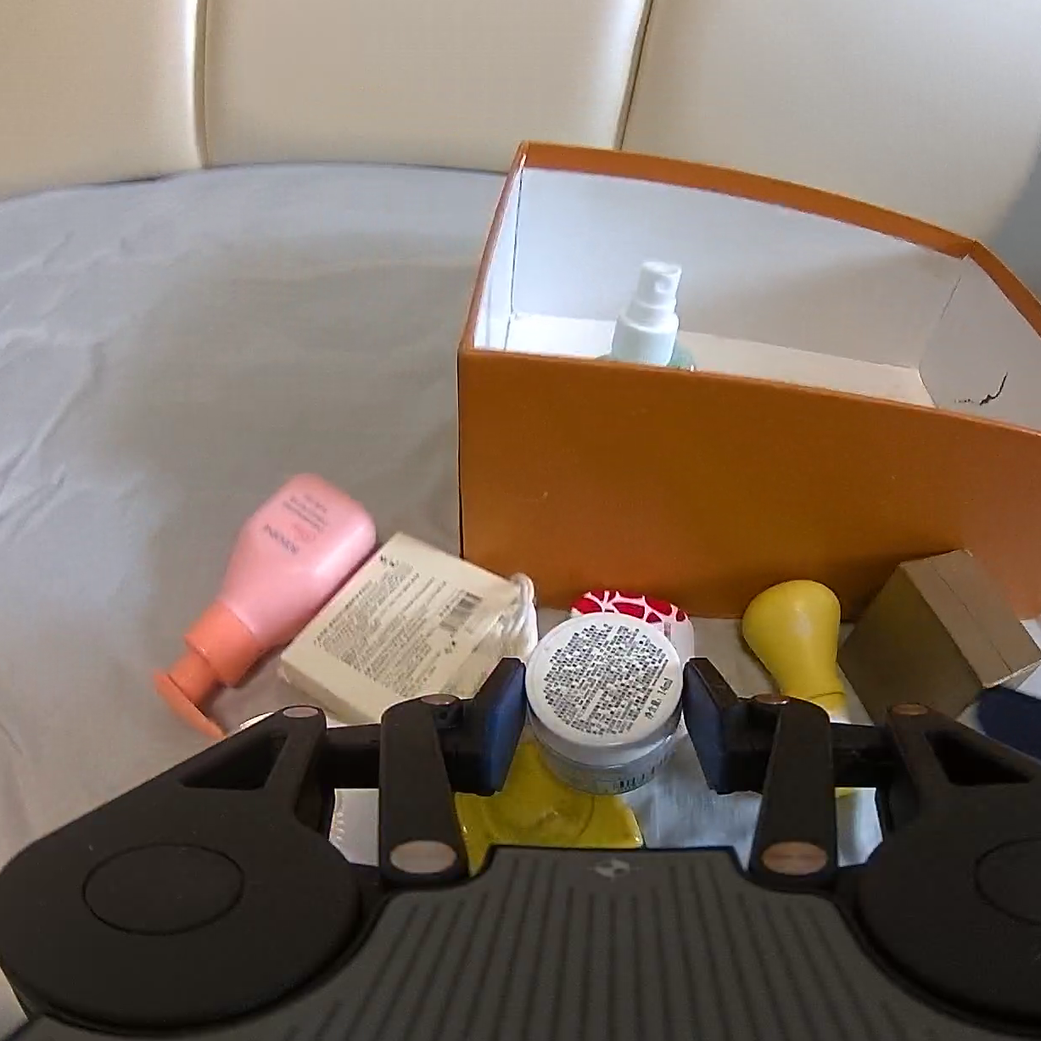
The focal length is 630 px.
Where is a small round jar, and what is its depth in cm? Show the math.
Location: (606, 677)
Endpoints: (604, 613), (604, 793)
Size in pixels = 793 - 613 = 180 px
Actual size ≈ 4.3 cm
Depth = focal length × actual size / size in pixels = 630 × 4.3 / 180 = 15.1 cm
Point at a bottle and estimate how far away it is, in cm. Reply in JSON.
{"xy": [299, 547], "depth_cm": 19.6}
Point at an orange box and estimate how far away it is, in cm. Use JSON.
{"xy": [884, 401], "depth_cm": 16.8}
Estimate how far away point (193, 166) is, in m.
0.501
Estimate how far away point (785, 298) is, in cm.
35.9
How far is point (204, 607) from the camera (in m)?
0.205
